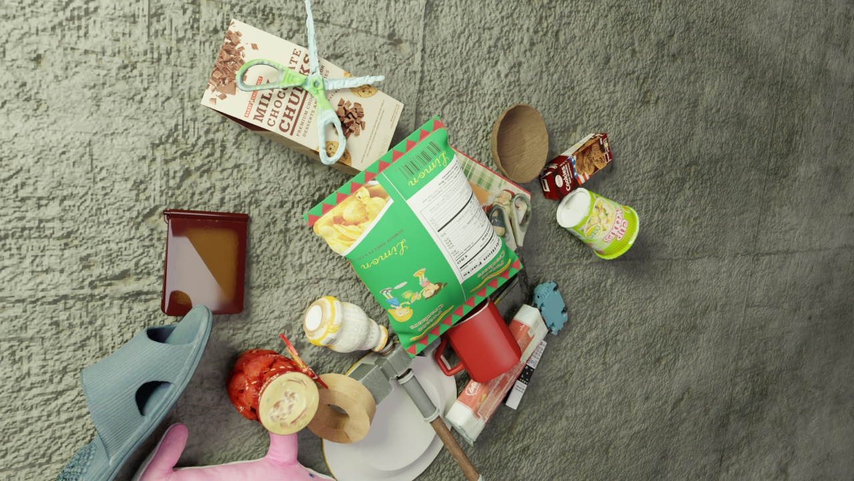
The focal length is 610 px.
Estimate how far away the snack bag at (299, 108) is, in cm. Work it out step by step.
Edges: (216, 61), (391, 140)
Physical size ~ 21.7 cm
Size in the image = sqrt((391 - 216)**2 + (140 - 61)**2) = 192 px
Distance from the camera = focal length * physical size / size in the image = 610 * 21.7 / 192 = 68.9 cm
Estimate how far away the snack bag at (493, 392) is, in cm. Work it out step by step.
Edges: (539, 310), (457, 431)
Physical size ~ 22.8 cm
Size in the image = sqrt((539 - 457)**2 + (431 - 310)**2) = 146 px
Distance from the camera = focal length * physical size / size in the image = 610 * 22.8 / 146 = 95.3 cm
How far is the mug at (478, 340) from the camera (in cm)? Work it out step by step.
Edges: (442, 371), (508, 327)
Physical size ~ 11.5 cm
Size in the image = sqrt((508 - 442)**2 + (371 - 327)**2) = 79 px
Distance from the camera = focal length * physical size / size in the image = 610 * 11.5 / 79 = 88.8 cm
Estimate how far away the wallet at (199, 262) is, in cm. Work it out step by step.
Edges: (180, 209), (180, 316)
Physical size ~ 11.9 cm
Size in the image = 316 - 209 = 107 px
Distance from the camera = focal length * physical size / size in the image = 610 * 11.9 / 107 = 67.8 cm
